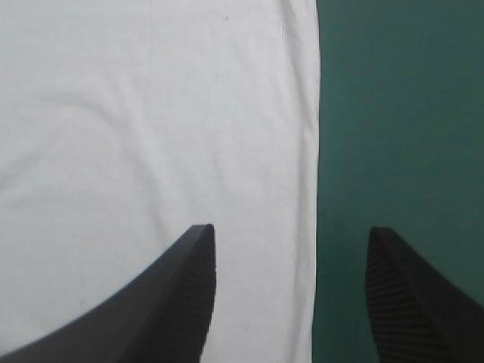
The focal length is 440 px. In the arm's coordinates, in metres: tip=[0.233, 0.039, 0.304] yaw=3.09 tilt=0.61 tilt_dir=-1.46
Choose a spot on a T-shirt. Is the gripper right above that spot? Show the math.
T-shirt: pixel (154, 99)
Going straight down, the gripper lands at: (316, 251)
Offset right in the image ≈ -0.136 m
Offset up in the image ≈ 0.121 m
Image right, in the arm's axes = (cos(yaw), sin(yaw)) = (cos(3.09), sin(3.09)) = (-0.999, 0.052)
Image up, in the arm's axes = (-sin(yaw), cos(yaw)) = (-0.052, -0.999)
Move = offset right × image right + offset up × image up = -0.136 × (-0.999, 0.052) + 0.121 × (-0.052, -0.999) = (0.130, -0.128) m
New position = tip + move = (0.233, 0.039) + (0.130, -0.128) = (0.363, -0.089) m
Distance to move = √(0.130² + (-0.128)²) = 0.182 m
Lined up (within 0.02 m)? 0.182 ≥ 0.02, so no
